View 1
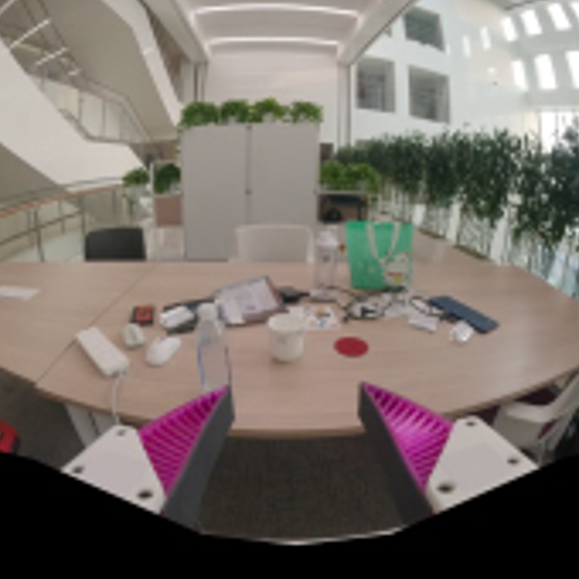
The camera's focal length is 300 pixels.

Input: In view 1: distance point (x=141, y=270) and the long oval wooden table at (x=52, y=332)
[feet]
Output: 2.1
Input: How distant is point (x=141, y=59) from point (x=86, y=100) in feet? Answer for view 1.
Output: 5.5
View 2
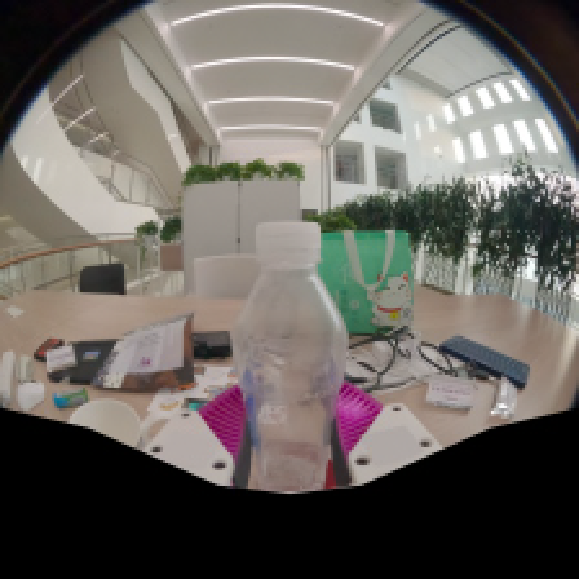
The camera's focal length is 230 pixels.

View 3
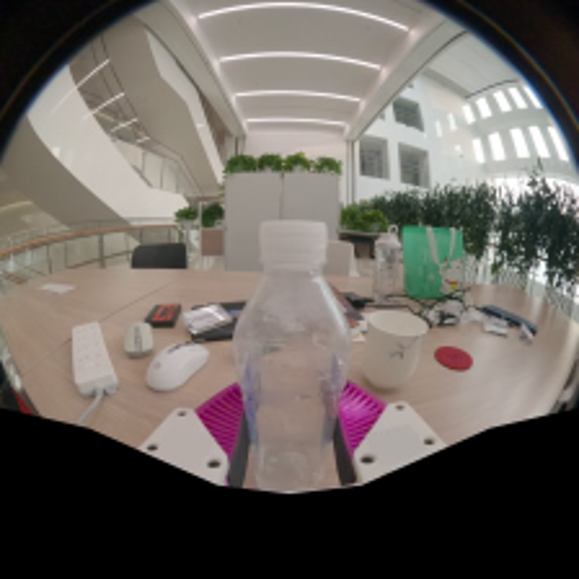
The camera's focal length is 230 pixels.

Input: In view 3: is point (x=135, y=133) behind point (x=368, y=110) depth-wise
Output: nope
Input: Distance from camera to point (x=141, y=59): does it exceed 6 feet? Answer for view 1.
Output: yep
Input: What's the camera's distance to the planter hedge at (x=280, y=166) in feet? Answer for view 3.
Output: 9.4
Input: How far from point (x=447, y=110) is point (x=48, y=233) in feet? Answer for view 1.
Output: 28.5
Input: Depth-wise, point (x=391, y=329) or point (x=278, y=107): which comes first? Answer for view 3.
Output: point (x=391, y=329)
